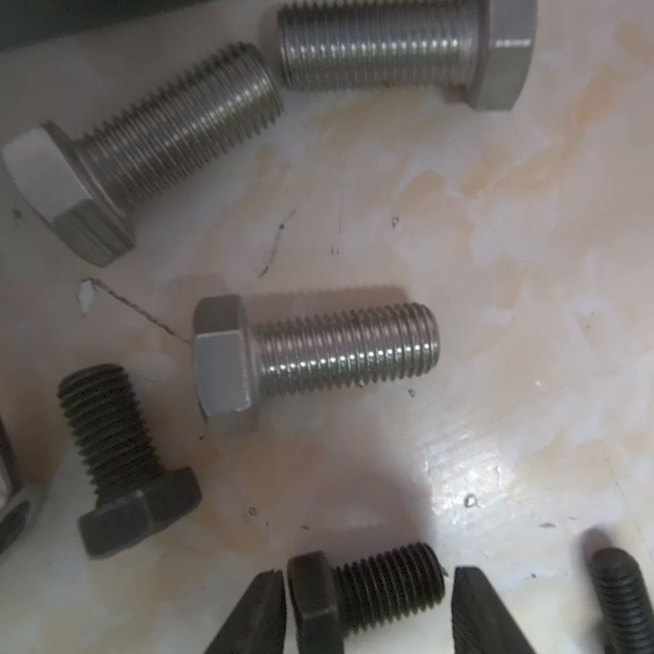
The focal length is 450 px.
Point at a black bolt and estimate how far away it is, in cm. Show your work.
Location: (147, 494)
Endpoints: (75, 372), (150, 535)
Size in the image = √((150 − 75)² + (535 − 372)²) = 179 px
Physical size ≈ 3.4 cm
Distance from the camera = focal length × physical size / size in the image = 450 × 3.4 / 179 = 8.5 cm
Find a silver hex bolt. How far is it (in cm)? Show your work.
Location: (461, 40)
Endpoints: (279, 37), (534, 37)
Size in the image = 534 − 279 = 255 px
Physical size ≈ 4.8 cm
Distance from the camera = focal length × physical size / size in the image = 450 × 4.8 / 255 = 8.5 cm
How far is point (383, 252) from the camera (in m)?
0.104
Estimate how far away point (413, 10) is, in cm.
8.6
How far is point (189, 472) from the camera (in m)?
0.092
